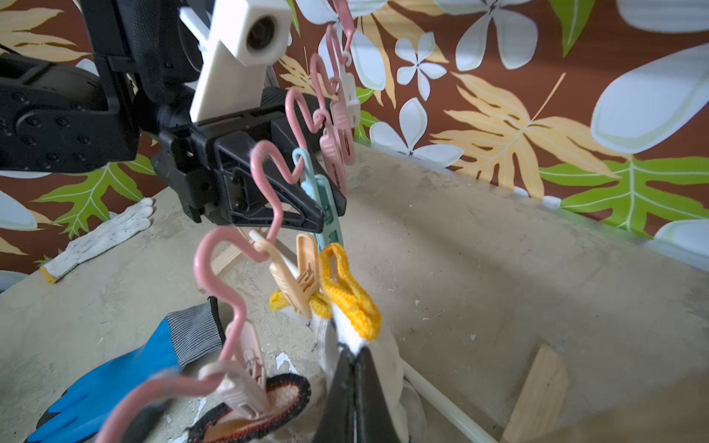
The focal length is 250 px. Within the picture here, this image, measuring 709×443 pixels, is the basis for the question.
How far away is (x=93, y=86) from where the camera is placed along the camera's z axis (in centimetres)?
19.2

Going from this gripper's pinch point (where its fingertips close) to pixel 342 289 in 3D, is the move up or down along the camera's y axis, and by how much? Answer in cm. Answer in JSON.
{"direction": "up", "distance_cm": 2.4}

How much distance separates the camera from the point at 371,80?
0.503 metres

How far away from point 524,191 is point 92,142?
546mm

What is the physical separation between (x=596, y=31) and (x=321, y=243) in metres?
0.361

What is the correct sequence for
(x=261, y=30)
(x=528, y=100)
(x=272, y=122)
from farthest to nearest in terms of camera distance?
(x=528, y=100), (x=272, y=122), (x=261, y=30)

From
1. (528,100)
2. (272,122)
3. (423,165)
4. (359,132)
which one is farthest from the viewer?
(359,132)

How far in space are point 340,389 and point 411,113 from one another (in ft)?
1.617

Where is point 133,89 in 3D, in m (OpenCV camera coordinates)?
(-0.183, -0.102, 0.206)

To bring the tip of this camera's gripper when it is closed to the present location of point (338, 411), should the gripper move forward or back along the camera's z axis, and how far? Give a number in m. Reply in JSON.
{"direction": "back", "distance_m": 0.030}

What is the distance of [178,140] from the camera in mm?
152

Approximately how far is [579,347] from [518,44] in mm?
341

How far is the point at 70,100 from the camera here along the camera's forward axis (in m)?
0.170

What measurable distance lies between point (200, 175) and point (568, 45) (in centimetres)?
40.5

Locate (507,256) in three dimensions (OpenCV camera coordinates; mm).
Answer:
(213, 47, 344)

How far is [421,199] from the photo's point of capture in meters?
0.437

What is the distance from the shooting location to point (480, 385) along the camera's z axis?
259mm

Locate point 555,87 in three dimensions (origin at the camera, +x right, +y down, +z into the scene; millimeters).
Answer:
(259, -159, 317)

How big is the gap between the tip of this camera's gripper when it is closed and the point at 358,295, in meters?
0.023

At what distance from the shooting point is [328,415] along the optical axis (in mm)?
64

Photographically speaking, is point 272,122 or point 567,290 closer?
point 272,122

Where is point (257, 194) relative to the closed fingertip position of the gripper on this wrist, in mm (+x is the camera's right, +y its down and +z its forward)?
(-71, -68, 87)

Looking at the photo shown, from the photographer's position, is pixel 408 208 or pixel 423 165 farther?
pixel 423 165

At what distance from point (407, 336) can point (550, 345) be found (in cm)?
15.2

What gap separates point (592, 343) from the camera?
265 mm

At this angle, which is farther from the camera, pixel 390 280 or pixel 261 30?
pixel 390 280

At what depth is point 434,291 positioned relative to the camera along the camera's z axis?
0.330 m
